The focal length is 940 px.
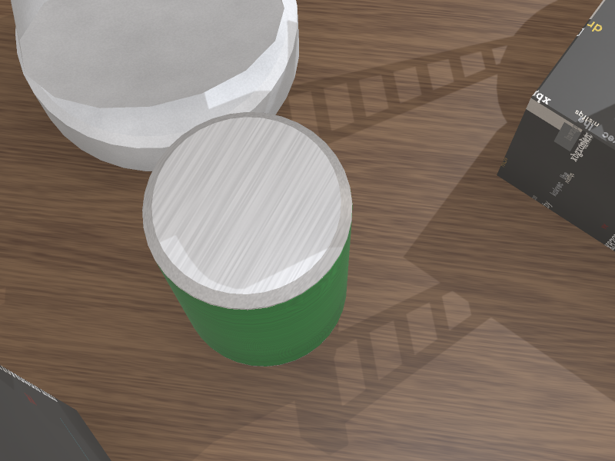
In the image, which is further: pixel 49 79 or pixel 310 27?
pixel 310 27

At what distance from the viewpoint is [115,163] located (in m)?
0.446

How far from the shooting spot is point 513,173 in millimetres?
434

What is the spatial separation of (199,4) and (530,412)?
0.222 m

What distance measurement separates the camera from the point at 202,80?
15.64 inches

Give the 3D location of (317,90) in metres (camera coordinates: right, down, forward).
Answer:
(0.005, -0.069, 0.464)

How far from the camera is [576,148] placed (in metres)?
0.381

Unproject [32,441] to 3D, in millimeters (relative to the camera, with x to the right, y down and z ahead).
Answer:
(-82, 63, 281)

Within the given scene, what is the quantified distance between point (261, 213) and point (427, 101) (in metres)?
0.165

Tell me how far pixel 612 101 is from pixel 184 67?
17.1cm

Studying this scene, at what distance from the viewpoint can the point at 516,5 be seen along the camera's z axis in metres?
0.478

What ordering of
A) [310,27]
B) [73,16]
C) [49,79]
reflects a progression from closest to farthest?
[73,16], [49,79], [310,27]

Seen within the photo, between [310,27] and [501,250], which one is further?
[310,27]

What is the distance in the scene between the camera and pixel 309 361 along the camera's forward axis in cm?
42.0

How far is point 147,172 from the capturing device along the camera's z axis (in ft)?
1.481

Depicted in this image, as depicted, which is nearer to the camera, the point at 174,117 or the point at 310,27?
the point at 174,117

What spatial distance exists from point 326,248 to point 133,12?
111mm

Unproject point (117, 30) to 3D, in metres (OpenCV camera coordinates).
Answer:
(-0.070, -0.074, 0.347)

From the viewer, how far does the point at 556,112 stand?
369mm

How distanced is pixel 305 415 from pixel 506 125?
6.68 inches

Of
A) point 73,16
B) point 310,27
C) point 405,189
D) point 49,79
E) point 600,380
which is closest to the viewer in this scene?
point 73,16

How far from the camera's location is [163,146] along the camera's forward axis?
0.421 m

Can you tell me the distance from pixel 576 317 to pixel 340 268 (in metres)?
0.139
